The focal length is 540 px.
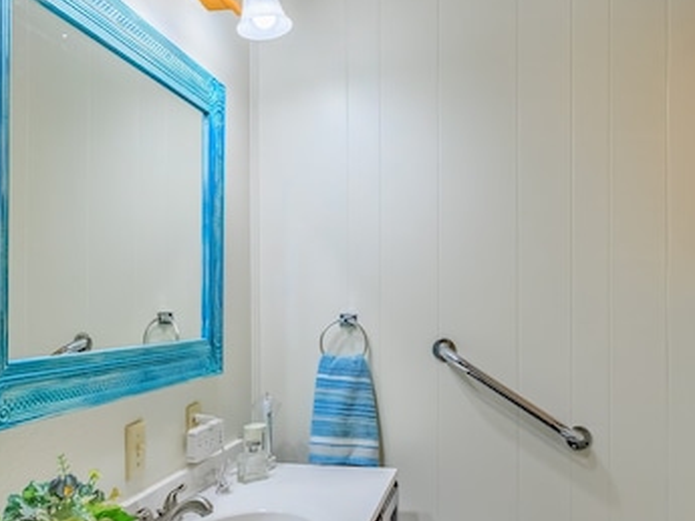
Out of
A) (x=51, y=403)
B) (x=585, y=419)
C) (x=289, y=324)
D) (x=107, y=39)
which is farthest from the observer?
(x=289, y=324)

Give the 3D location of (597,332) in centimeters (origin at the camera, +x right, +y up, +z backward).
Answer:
(73, -21, -146)

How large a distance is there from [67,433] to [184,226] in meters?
0.59

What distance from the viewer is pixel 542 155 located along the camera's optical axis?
155cm

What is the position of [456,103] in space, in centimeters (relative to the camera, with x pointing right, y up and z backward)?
(34, 47, -164)

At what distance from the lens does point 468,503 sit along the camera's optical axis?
1538 millimetres

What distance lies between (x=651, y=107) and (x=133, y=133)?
1.34m

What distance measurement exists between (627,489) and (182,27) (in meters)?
1.73

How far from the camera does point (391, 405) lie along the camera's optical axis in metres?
1.64

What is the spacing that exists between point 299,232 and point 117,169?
0.61 meters

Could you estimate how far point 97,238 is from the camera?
3.95 ft

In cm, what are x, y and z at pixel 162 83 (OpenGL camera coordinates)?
(-41, 41, -142)

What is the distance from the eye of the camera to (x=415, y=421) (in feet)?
5.28

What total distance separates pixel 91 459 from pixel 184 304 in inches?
17.4

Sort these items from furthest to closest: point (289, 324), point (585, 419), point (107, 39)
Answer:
point (289, 324) > point (585, 419) > point (107, 39)

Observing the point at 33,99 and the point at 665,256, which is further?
the point at 665,256

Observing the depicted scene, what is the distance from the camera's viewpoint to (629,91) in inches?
58.3

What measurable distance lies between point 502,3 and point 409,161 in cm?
54

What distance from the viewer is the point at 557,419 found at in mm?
1472

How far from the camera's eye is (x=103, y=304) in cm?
120

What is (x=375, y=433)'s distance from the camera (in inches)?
62.5

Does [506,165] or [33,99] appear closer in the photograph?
[33,99]

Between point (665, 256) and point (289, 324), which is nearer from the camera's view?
point (665, 256)
